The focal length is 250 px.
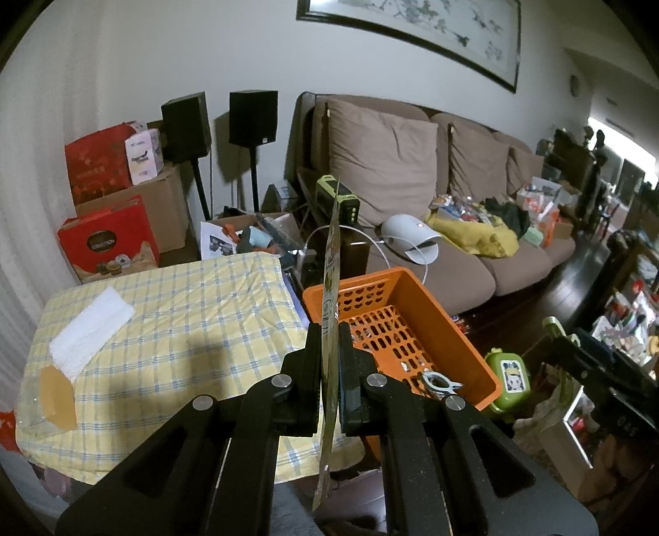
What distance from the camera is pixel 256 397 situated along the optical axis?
0.067 m

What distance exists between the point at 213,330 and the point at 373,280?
32.1 centimetres

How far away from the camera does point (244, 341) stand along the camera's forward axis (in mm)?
341

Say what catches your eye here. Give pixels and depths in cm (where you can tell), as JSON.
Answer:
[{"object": "folded white towel", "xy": [90, 330]}, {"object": "flat gold packet", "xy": [331, 264]}, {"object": "checked cloth", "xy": [185, 313], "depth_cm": 36.6}, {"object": "grey clip", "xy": [438, 381], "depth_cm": 38.8}, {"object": "tan insert", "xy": [54, 400]}]

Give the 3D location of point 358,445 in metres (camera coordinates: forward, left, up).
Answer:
(0.252, -0.039, -0.221)

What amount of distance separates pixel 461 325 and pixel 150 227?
138.4 centimetres

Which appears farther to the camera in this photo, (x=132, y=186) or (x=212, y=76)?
(x=212, y=76)

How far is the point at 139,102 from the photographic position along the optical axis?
67.8 cm

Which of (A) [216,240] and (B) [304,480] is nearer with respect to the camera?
(B) [304,480]

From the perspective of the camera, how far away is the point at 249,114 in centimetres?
78.8

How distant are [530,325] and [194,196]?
1.974m

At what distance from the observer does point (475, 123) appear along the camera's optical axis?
1.209 metres

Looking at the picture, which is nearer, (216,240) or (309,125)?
(216,240)

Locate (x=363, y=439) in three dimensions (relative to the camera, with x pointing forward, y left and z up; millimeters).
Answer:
(268, -46, -224)

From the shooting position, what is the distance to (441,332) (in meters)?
0.432

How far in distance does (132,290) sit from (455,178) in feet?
4.505

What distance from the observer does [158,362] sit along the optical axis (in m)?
0.287

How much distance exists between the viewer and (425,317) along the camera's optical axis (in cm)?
47.1
